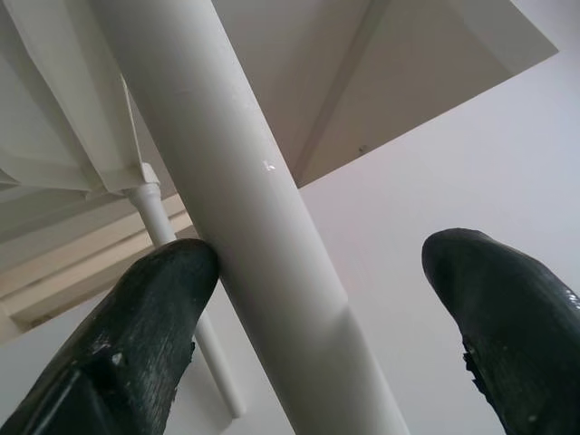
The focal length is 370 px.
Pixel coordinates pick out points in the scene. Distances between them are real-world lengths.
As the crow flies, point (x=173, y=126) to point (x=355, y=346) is seven centimetres.
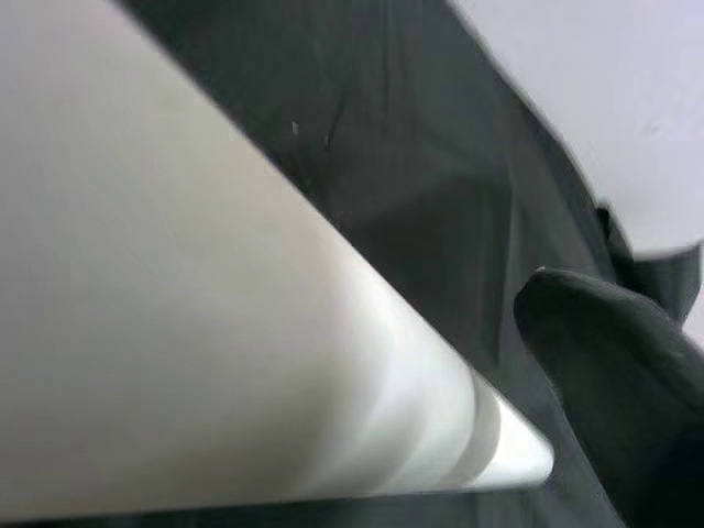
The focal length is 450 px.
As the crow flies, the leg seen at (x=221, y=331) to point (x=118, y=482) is two centimetres.
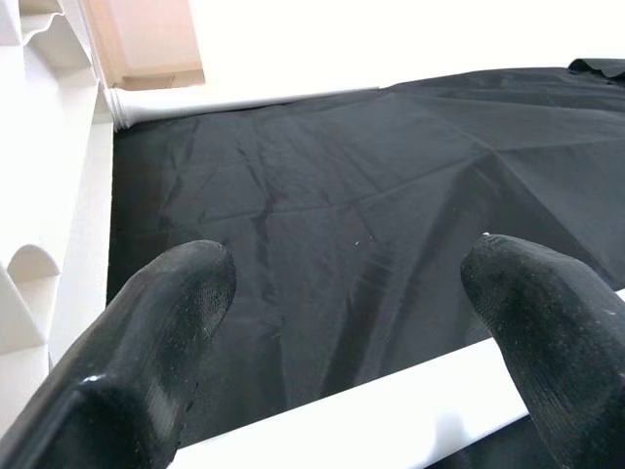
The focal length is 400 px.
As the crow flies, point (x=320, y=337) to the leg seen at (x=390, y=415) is six centimetres.
